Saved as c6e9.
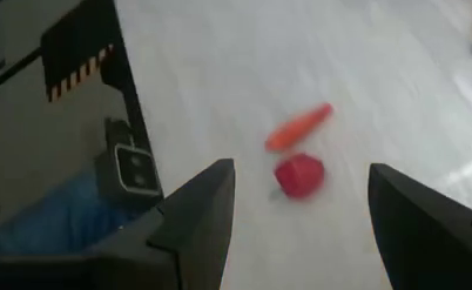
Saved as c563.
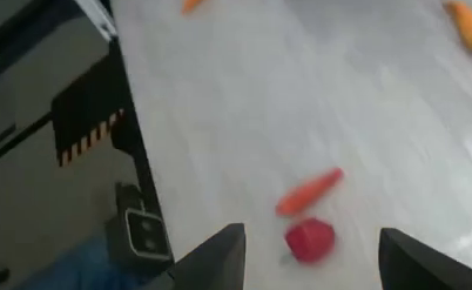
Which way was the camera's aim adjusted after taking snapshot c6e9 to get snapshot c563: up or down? Up
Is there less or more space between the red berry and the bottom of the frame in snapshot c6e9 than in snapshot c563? More
